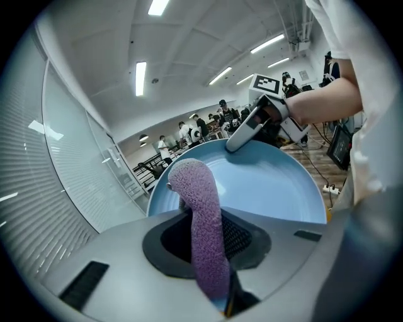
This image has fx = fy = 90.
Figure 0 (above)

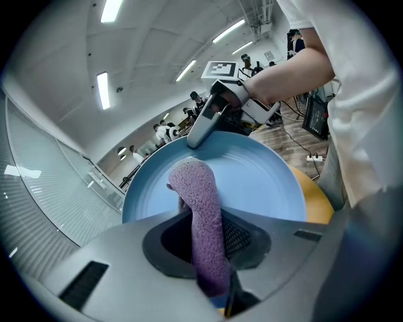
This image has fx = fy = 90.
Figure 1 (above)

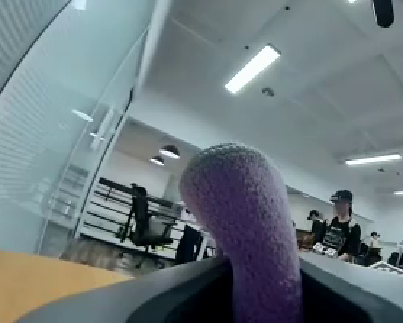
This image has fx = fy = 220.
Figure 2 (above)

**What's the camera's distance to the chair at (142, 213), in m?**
Approx. 3.17 m

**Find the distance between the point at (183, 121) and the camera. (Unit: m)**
Approx. 4.29 m

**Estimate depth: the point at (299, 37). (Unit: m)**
Approx. 2.73 m

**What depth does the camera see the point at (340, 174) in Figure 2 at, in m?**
Approx. 5.33 m

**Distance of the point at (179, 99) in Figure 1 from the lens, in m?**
Approx. 4.68 m

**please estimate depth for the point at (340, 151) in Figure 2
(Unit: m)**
Approx. 5.27 m

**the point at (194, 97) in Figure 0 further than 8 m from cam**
No

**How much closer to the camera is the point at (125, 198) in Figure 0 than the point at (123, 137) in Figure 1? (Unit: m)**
1.84 m

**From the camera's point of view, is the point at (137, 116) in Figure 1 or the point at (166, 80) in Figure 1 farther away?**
The point at (166, 80) in Figure 1

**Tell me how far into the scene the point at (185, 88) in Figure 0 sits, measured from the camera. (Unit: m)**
Approx. 4.06 m

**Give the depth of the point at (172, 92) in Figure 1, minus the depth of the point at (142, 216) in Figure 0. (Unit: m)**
3.18 m

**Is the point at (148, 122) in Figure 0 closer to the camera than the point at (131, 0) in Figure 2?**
No

